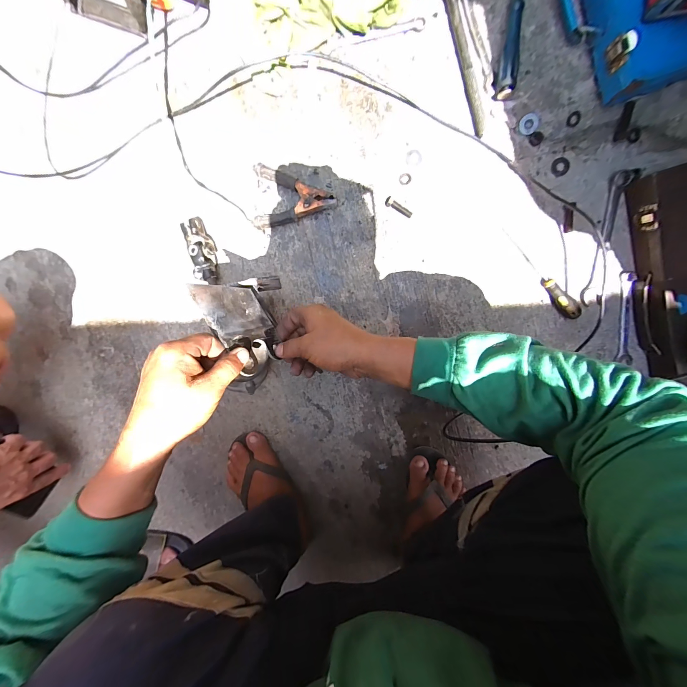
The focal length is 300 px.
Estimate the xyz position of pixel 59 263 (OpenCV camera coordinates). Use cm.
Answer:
(-53.7, -15.0, 55.9)

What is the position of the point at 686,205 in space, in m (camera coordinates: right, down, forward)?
(0.552, -0.223, 0.477)

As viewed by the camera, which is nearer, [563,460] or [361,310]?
[563,460]

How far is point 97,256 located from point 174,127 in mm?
273

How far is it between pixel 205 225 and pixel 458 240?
0.442 m

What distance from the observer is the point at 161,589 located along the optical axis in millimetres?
225

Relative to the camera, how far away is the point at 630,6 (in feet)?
1.288

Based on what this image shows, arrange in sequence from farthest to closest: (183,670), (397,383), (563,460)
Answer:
(397,383) > (563,460) > (183,670)

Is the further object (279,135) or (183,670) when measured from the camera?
(279,135)

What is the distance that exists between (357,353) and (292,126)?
0.430 metres

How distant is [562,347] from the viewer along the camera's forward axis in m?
0.526

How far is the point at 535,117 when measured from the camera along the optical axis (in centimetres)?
46.7

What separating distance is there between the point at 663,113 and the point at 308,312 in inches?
25.32

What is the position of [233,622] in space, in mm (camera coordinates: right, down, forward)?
(-82, 209, 221)

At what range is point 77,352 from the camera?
0.585 metres

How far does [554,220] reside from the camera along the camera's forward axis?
0.496 metres

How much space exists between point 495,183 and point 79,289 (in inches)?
30.53

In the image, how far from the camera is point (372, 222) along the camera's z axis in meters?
0.506

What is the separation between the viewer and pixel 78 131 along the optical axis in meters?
0.525

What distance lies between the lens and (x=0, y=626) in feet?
0.747

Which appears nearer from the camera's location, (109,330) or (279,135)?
(279,135)

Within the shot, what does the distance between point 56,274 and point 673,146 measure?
110.0cm

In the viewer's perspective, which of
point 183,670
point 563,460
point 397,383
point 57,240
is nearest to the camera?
point 183,670
